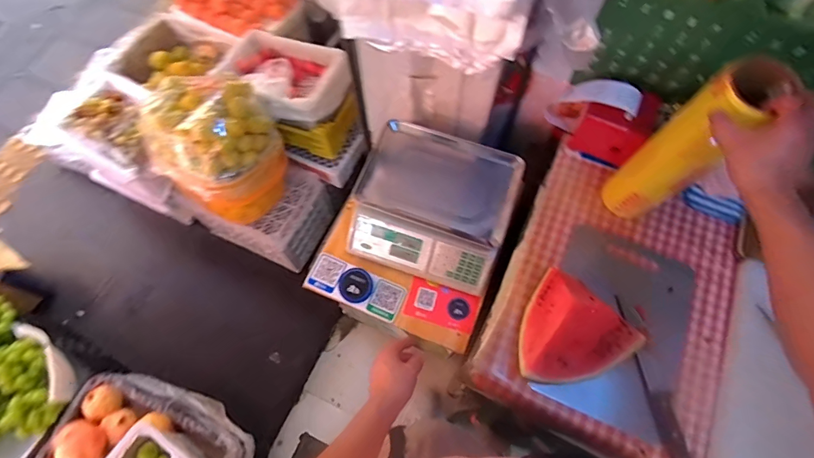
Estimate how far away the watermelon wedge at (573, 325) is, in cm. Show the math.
Endpoints: (547, 270), (642, 347)
Physical span ≈ 19.6 cm
Apparent span = sqrt((642 - 547)^2 + (347 - 270)^2) = 122 px
Focal length ≈ 410 px
Distance = focal length * physical span / apparent span = 410 * 19.6 / 122 = 65.9 cm
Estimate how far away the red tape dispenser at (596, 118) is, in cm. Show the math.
Endpoints: (552, 104), (643, 143)
Physical span ≈ 20.5 cm
Apparent span = sqrt((643 - 552)^2 + (143 - 104)^2) = 99 px
Distance = focal length * physical span / apparent span = 410 * 20.5 / 99 = 84.9 cm
